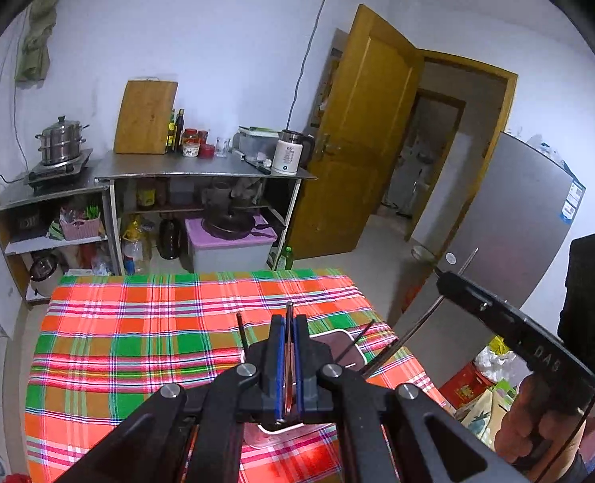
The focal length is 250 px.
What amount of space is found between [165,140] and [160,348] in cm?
126.0

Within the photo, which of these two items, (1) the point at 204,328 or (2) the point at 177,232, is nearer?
(1) the point at 204,328

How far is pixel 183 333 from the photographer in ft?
1.228

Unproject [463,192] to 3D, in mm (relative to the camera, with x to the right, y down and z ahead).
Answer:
(1922, -605, 2327)

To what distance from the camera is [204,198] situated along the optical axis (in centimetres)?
147.2

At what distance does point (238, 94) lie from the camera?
1.331 metres

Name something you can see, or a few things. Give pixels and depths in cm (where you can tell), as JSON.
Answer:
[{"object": "thin chopstick", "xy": [288, 319]}, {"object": "pink utensil holder", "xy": [345, 339], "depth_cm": 30.8}, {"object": "plaid tablecloth", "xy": [134, 339], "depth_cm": 32.7}]

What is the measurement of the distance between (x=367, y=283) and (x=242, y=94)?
1.713 meters

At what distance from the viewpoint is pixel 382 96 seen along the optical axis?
145.9 cm

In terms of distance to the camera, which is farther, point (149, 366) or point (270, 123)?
point (270, 123)

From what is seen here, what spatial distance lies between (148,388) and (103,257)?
1.189 m

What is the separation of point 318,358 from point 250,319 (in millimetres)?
395

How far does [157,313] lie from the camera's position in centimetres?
40.0

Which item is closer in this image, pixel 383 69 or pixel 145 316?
pixel 145 316

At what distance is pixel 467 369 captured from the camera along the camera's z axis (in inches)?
38.73

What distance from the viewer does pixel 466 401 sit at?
963 millimetres

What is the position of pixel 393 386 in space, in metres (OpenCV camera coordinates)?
(0.190, 0.276, 0.389)

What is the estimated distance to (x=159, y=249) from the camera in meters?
1.542
